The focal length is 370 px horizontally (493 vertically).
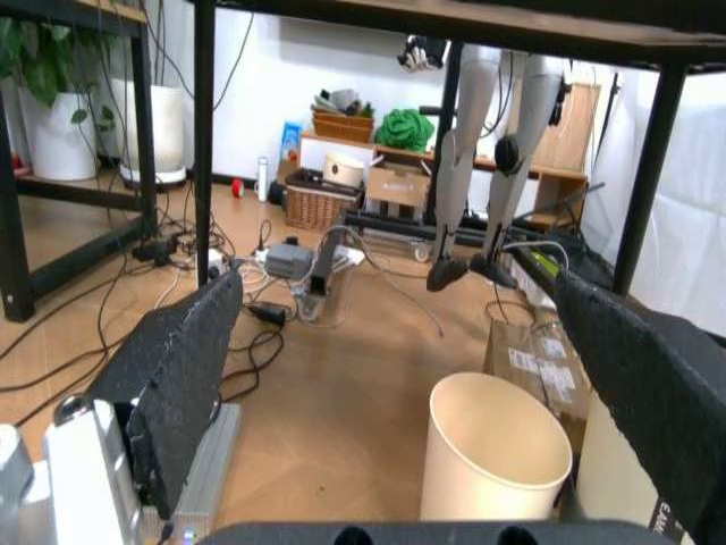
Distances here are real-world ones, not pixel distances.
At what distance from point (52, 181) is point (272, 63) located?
1499mm

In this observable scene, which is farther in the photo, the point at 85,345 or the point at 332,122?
the point at 332,122

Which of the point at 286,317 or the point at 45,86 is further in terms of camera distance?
the point at 45,86

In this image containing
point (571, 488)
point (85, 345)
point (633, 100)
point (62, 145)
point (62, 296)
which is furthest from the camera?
point (62, 145)

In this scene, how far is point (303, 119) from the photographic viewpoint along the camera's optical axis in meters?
2.595

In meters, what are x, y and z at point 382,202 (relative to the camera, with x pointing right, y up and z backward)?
(0.126, 0.316, -2.189)

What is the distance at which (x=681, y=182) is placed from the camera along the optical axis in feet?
5.096

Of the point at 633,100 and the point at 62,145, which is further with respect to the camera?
the point at 62,145

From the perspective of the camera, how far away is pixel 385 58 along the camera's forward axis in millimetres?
2455

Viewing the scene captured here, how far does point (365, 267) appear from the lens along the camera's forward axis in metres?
1.822

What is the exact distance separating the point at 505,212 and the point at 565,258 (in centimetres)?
89.5

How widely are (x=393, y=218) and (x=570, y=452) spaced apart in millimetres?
1515

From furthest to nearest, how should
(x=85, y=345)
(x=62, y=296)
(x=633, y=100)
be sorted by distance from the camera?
(x=633, y=100) → (x=62, y=296) → (x=85, y=345)

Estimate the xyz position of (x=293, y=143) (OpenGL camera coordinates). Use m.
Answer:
(-0.461, 0.655, -2.465)

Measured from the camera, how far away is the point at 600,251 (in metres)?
2.138

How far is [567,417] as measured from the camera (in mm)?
723

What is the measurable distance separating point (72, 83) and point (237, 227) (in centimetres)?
124.1

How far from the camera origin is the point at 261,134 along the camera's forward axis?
264.0 cm

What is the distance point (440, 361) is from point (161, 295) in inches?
40.23

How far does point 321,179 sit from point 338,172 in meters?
0.117

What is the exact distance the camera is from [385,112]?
8.331ft

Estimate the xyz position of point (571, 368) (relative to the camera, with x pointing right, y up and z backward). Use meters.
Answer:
(0.494, -0.168, -0.861)

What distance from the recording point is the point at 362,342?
4.181ft
